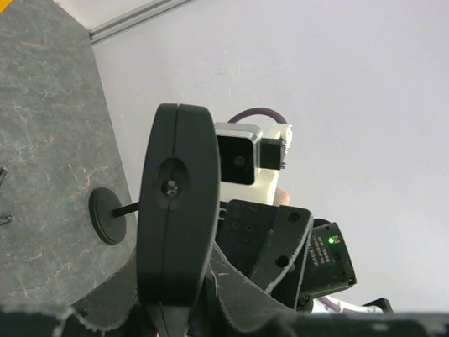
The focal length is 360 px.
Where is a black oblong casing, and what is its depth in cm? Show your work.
Location: (179, 218)
Edge pixels: (139, 220), (214, 229)
Span in pixels = sqrt((214 - 139)^2 + (229 - 220)^2) = 76 px
Real span ≈ 1.5 cm
Distance = focal length * real span / span in pixels = 360 * 1.5 / 76 = 7.1 cm
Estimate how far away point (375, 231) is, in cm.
78.3
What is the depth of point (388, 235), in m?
0.776
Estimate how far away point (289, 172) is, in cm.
83.3
